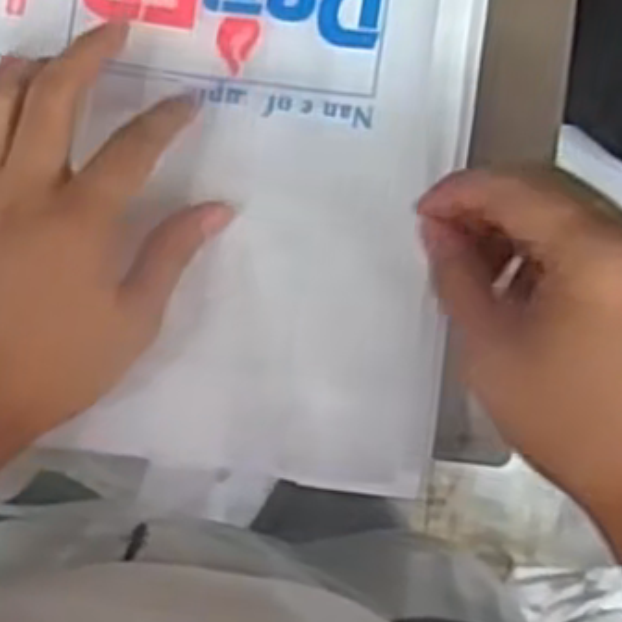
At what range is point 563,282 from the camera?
1.335 feet

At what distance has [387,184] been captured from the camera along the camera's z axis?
497 mm

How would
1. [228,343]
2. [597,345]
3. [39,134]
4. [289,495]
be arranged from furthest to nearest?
[289,495] > [228,343] > [39,134] > [597,345]

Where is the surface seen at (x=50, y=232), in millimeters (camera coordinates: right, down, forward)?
(-93, -28, 443)

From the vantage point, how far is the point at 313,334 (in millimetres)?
497

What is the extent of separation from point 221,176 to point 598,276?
0.556 feet

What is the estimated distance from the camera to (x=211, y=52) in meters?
0.511

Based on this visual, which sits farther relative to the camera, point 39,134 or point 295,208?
point 295,208

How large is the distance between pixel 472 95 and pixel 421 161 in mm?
36

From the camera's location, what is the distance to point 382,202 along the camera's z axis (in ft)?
1.629

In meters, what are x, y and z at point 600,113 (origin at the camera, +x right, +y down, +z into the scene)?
(0.142, -0.097, 0.630)

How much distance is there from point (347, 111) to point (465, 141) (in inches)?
1.90

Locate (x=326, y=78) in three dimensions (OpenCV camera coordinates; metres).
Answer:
(0.006, -0.094, 0.510)

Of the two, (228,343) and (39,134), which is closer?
(39,134)

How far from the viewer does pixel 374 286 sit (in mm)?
495

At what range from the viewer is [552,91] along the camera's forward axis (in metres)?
0.531

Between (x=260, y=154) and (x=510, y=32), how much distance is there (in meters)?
0.114

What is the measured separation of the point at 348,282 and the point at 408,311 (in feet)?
0.088

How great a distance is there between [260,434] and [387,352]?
59 mm

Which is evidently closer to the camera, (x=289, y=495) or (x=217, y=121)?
(x=217, y=121)

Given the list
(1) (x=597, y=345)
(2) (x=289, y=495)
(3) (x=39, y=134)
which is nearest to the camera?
(1) (x=597, y=345)

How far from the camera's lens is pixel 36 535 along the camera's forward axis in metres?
0.557

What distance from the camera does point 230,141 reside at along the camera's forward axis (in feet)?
1.663
